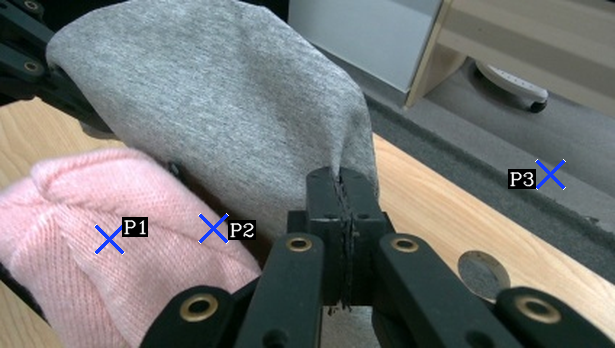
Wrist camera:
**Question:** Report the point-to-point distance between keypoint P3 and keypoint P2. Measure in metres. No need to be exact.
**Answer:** 1.50 meters

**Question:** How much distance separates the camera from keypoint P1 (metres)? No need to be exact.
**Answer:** 0.10 meters

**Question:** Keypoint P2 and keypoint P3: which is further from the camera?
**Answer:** Keypoint P3

